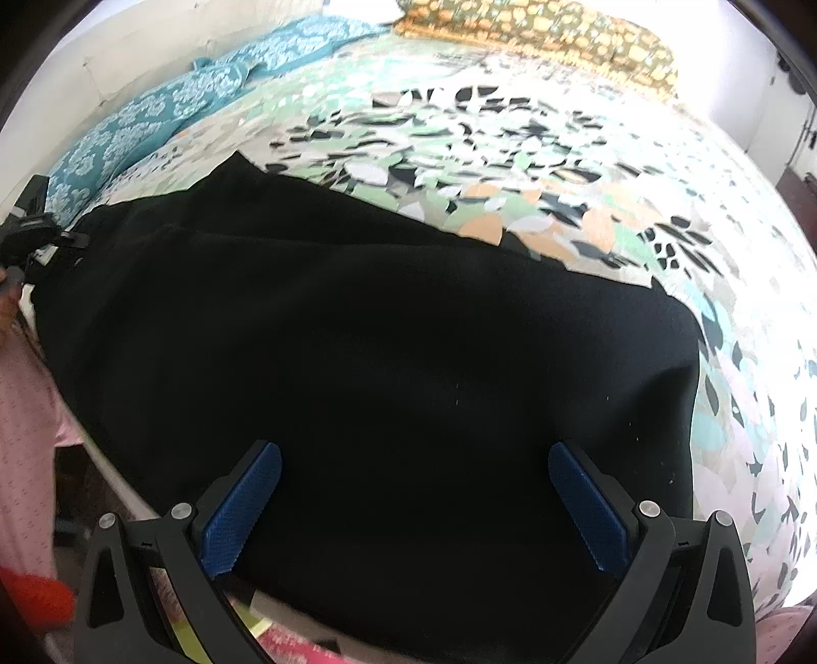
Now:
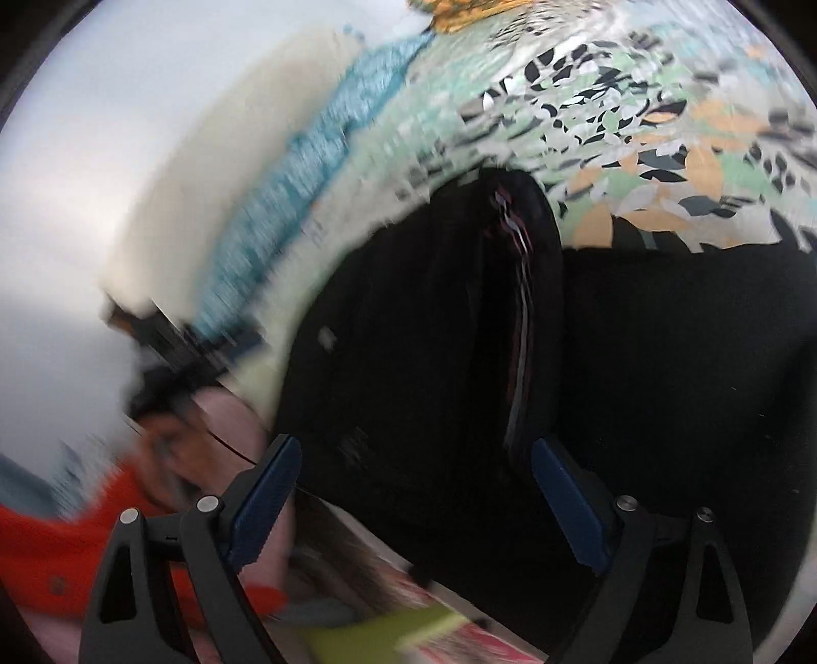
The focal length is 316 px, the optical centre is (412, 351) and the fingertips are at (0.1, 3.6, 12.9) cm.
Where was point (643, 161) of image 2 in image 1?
[544, 199]
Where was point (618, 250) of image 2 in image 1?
[507, 249]
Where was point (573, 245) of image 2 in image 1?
[457, 233]
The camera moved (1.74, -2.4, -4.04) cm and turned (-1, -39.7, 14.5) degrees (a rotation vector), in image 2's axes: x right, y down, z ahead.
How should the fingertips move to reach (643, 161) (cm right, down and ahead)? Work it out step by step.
Same point in image 1: (544, 199)
Lens distortion: too large to triangulate
Estimated depth ≈ 14.4 cm
Right of the camera ≈ 16.0 cm
Down from the camera ≈ -13.2 cm
From the fingertips = (right, down, depth) − fingertips = (16.0, -13.2, 14.4) − (0.1, 3.6, 12.9) = (15.9, -16.8, 1.5) cm
Would closing now pinch that exact spot? no
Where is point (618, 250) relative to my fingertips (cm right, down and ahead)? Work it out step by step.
Same point in image 1: (507, 249)
Lens distortion: too large to triangulate
Estimated depth ≈ 13.7 cm
Right of the camera ≈ 11.0 cm
Down from the camera ≈ -5.4 cm
From the fingertips = (right, down, depth) − fingertips = (11.0, -5.4, 13.7) − (0.1, 3.6, 12.9) = (10.9, -9.0, 0.8) cm
Would closing now pinch that exact spot? no
